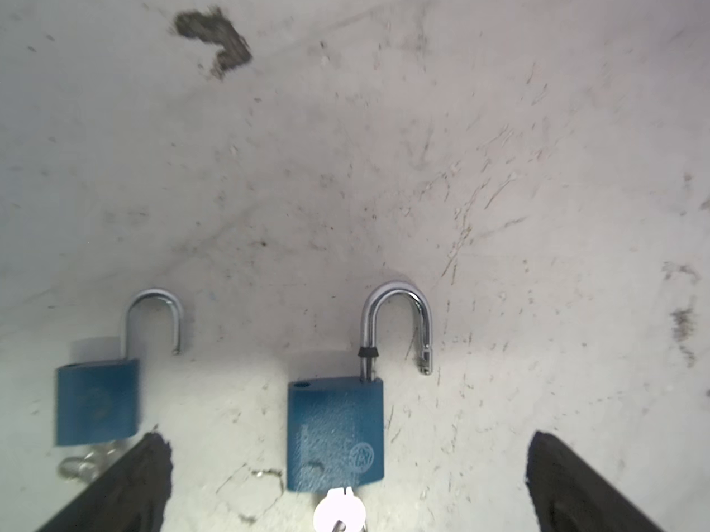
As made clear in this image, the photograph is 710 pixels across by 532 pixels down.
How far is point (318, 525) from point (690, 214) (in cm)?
22.6

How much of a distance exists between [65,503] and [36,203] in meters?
0.10

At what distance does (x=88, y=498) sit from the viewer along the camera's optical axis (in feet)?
0.24

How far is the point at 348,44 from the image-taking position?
16.0cm

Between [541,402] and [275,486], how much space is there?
120mm

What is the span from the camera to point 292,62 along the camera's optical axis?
0.15 m

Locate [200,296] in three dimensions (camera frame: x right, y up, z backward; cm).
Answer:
(-6.0, -1.1, -14.8)

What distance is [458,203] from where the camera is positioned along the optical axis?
169 millimetres

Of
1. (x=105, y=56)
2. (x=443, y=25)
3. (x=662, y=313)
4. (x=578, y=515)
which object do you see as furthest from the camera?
(x=662, y=313)

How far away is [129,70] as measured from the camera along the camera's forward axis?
0.14m

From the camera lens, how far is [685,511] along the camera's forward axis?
0.620ft

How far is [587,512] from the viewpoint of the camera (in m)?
0.08

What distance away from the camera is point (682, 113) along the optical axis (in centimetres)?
19.4

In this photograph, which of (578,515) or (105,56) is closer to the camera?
(578,515)

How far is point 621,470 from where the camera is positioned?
0.599ft

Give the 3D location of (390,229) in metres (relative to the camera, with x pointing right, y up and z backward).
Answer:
(0.015, 0.015, -0.163)

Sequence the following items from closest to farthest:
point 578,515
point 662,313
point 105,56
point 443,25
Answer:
1. point 578,515
2. point 105,56
3. point 443,25
4. point 662,313

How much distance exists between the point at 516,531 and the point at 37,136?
0.805 feet

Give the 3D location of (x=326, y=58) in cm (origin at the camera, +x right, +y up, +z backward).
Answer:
(-1.2, 8.4, -15.8)

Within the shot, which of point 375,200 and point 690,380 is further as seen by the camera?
point 690,380

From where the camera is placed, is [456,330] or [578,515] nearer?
[578,515]

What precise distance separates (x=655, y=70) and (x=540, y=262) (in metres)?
0.12

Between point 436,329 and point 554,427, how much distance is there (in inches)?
2.79
